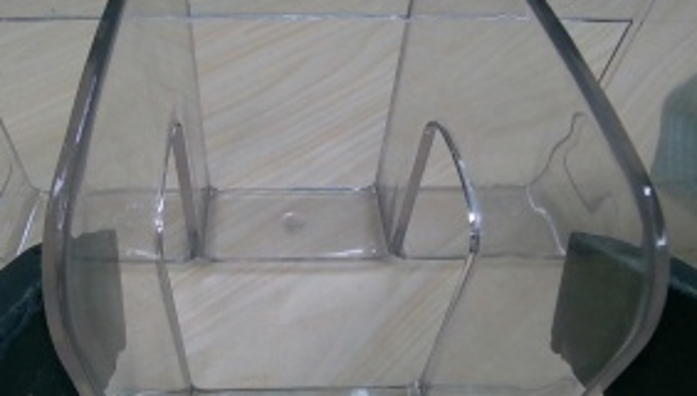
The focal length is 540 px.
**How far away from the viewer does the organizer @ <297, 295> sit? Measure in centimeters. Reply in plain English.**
Seen from the camera, the organizer @ <297, 295> lies at a depth of 21.0 centimeters.

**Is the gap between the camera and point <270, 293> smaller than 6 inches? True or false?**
False

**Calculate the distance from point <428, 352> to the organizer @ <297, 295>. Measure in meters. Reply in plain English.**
Point <428, 352> and the organizer @ <297, 295> are 0.054 meters apart.

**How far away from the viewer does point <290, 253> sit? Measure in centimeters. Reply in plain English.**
In camera coordinates, point <290, 253> has a depth of 22.4 centimeters.

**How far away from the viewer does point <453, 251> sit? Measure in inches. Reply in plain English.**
The z-distance from the camera to point <453, 251> is 9.1 inches.

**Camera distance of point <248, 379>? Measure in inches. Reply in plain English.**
Point <248, 379> lies at roughly 7.2 inches from the camera.

